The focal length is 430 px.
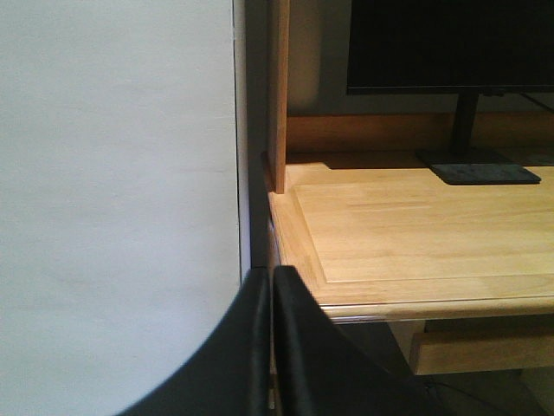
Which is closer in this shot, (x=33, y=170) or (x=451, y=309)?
(x=451, y=309)

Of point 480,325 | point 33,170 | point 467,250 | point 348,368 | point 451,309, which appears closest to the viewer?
point 348,368

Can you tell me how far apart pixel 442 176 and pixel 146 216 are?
0.540 meters

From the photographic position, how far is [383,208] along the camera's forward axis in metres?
0.683

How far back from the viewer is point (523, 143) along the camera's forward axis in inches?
38.62

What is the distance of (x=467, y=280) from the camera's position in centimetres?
50.7

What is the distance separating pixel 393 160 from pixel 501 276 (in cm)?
40.7

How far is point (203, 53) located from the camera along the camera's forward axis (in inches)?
25.22

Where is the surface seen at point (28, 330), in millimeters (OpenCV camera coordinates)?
(-448, 265, 813)

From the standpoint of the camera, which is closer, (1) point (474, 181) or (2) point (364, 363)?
(2) point (364, 363)

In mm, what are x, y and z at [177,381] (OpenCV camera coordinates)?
(-14, 30, 67)

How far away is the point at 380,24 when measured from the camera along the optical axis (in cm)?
68.8

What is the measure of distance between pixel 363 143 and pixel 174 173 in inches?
17.37

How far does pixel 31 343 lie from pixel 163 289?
0.917 feet

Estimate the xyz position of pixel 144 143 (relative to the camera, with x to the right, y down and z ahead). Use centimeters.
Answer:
(-19.7, -7.3, 68.7)

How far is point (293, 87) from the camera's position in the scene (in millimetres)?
905

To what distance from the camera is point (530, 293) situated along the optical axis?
487mm

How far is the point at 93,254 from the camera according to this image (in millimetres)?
759

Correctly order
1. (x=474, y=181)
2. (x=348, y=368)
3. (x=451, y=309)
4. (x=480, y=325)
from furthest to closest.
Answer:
1. (x=474, y=181)
2. (x=480, y=325)
3. (x=451, y=309)
4. (x=348, y=368)

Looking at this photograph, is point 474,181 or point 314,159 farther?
point 314,159

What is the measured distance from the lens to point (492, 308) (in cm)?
47.1

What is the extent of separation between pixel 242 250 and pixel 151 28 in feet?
1.308

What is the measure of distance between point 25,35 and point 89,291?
442 mm
